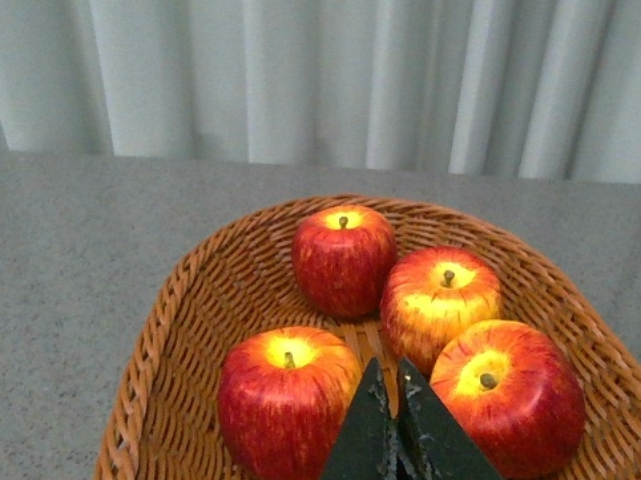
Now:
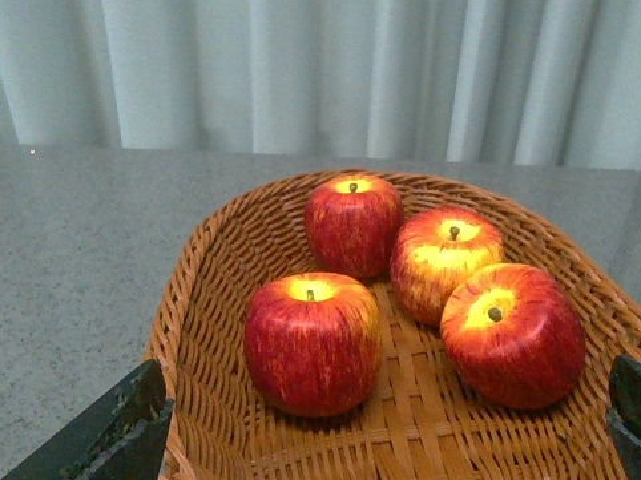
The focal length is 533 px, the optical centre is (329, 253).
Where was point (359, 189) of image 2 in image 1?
[349, 224]
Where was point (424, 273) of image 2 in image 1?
[415, 323]
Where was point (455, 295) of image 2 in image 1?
[446, 354]
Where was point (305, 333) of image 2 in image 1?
[279, 409]
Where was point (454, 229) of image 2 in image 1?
[448, 273]
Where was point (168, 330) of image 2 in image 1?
[134, 396]
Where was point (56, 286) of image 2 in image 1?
[34, 317]
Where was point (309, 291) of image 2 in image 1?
[287, 354]
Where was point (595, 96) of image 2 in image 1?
[605, 106]
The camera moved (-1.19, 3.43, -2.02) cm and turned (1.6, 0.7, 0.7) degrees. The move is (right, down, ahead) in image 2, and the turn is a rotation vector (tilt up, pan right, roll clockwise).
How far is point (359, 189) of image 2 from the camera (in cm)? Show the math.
Match in image 1: (349, 224)
Lens distortion: small
Corrected for the turn = (349, 224) rotated by (-1.6, -0.7, -0.7) degrees = (342, 239)
Disparity in y = 239 − 189 = 50 px
Pixels from centre = 239 − 253 = -14 px
Depth = (focal length × move down − pixels from centre × move ahead) ÷ disparity = (533 × 3.43 − (-14) × (-2.02)) ÷ 50 = (1828.19 − 28.28) ÷ 50 = 1799.91 ÷ 50 = 36.0 cm
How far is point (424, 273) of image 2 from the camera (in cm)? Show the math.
Match in image 1: (415, 323)
Lens distortion: small
Corrected for the turn = (415, 323) rotated by (-1.6, -0.7, -0.7) degrees = (410, 337)
Disparity in y = 337 − 273 = 64 px
Pixels from centre = 337 − 253 = 84 px
Depth = (focal length × move down − pixels from centre × move ahead) ÷ disparity = (533 × 3.43 − 84 × (-2.02)) ÷ 64 = (1828.19 − (-169.68)) ÷ 64 = 1997.87 ÷ 64 = 31.2 cm
